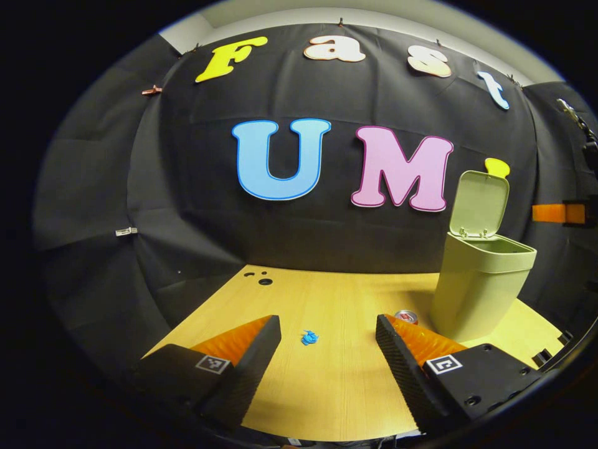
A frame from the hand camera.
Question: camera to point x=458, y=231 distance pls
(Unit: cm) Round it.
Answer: 39 cm

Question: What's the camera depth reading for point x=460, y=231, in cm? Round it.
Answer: 39 cm

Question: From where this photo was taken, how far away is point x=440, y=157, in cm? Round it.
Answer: 54 cm

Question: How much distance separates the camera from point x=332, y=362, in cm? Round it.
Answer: 33 cm

